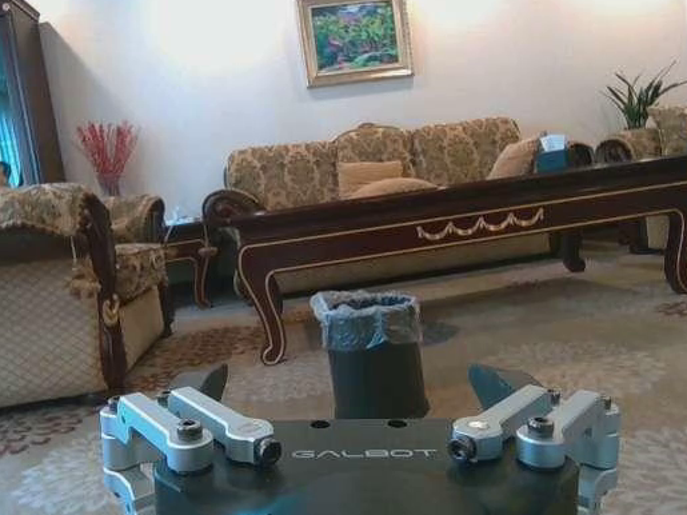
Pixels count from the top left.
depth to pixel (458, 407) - 1.2 m
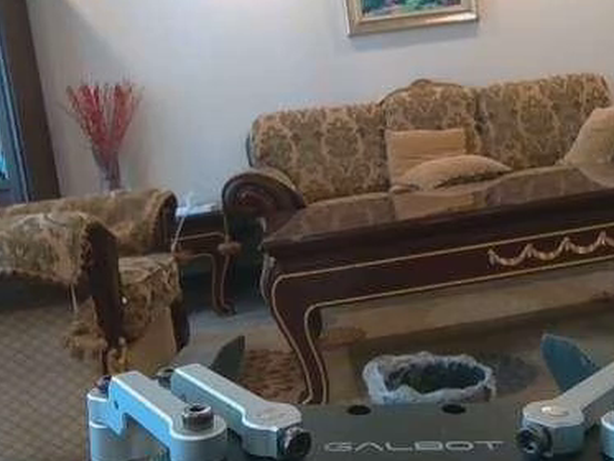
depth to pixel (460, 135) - 3.5 m
